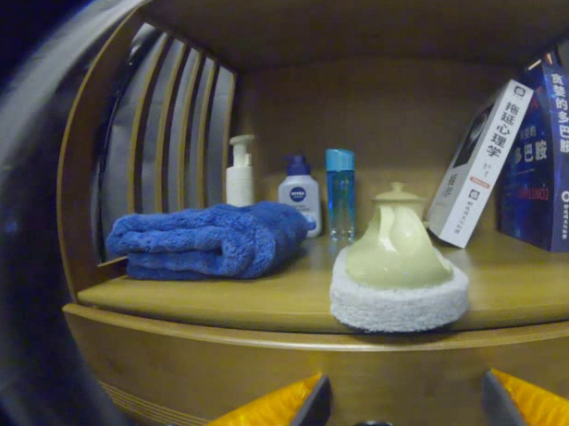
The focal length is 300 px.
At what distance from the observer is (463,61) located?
16.75 inches

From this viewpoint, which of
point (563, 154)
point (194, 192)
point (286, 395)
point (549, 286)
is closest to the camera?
point (286, 395)

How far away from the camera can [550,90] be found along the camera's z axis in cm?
22.1

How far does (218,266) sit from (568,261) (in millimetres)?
317

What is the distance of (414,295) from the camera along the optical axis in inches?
4.78

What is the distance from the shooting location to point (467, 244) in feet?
1.017

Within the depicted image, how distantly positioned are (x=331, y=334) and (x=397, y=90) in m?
0.484

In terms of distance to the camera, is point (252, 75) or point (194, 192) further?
point (252, 75)

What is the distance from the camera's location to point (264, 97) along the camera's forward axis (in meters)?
0.551

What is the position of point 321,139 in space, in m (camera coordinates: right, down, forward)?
(0.055, -0.147, 0.516)

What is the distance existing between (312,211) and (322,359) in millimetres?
332

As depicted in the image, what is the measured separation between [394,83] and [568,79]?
30.0cm

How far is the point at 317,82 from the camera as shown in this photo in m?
0.517

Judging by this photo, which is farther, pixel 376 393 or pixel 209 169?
pixel 209 169

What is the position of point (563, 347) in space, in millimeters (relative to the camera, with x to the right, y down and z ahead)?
(139, 79, 90)

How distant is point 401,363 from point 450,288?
0.050 m

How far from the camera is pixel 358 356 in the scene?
0.129 metres

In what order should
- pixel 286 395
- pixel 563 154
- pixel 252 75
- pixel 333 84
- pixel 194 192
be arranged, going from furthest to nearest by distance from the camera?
pixel 252 75 → pixel 333 84 → pixel 194 192 → pixel 563 154 → pixel 286 395

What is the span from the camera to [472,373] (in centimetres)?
10.8

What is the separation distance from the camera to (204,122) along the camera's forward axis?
1.527 feet

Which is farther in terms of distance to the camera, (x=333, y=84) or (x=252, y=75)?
(x=252, y=75)

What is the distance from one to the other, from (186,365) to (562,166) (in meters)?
0.399

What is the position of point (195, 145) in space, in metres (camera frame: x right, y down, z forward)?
(-0.146, -0.121, 0.450)
